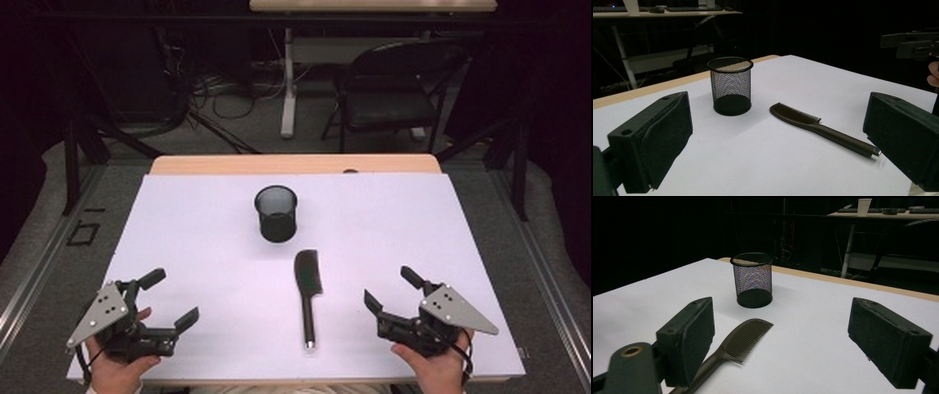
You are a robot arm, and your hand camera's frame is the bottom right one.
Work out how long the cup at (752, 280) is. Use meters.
0.123 meters
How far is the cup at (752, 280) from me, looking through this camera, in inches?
13.8 inches
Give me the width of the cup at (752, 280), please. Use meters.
0.076 meters
